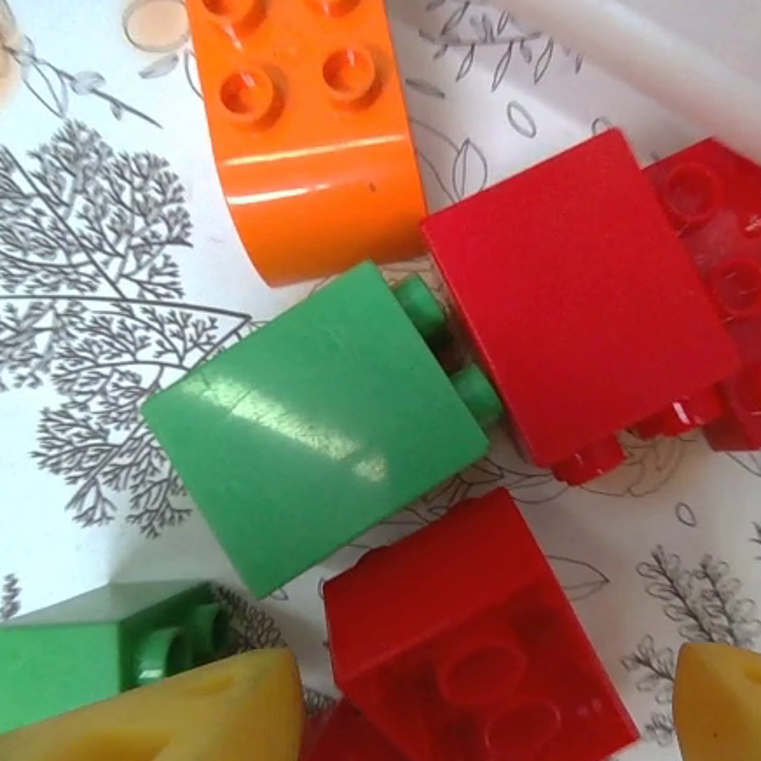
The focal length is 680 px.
**Question:** If a laser pointer held at the red brick at [477, 672] put its dot on the green brick at [311, 428], in which direction across the image was it shining, right or left?
**Answer:** left

**Question:** Reading the image from its left edge, does the red brick at [477, 672] come later than the green brick at [311, 428]?
**Answer:** yes

